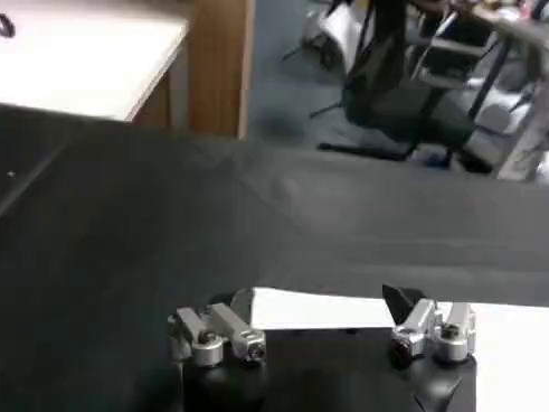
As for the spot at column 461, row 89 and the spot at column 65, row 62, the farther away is the spot at column 461, row 89.
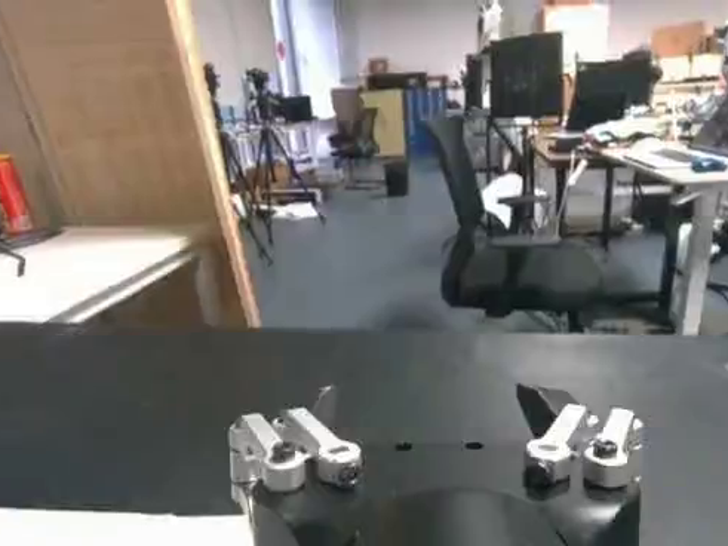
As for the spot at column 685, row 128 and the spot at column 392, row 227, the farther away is the spot at column 392, row 227.
